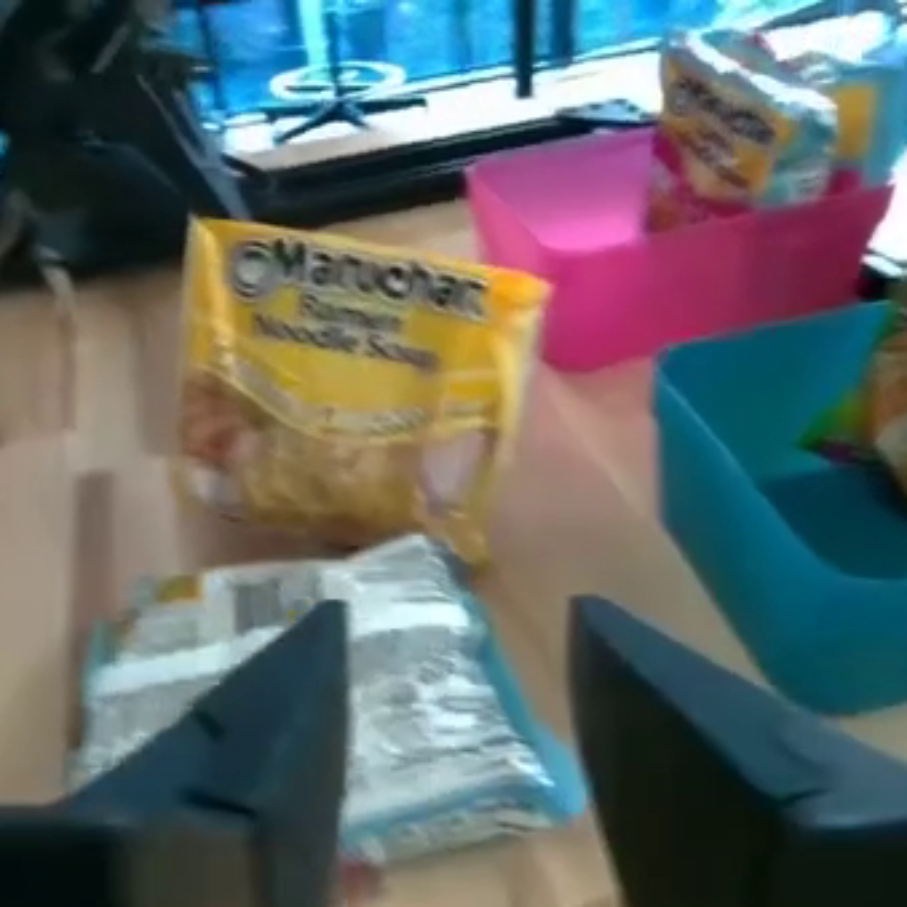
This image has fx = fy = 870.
Can you tell which is nearer the fingertips, the blue bin at (x=884, y=614) or the pink bin at (x=723, y=276)?

Between the pink bin at (x=723, y=276) and the blue bin at (x=884, y=614), the end-of-arm tool is nearest to the blue bin.

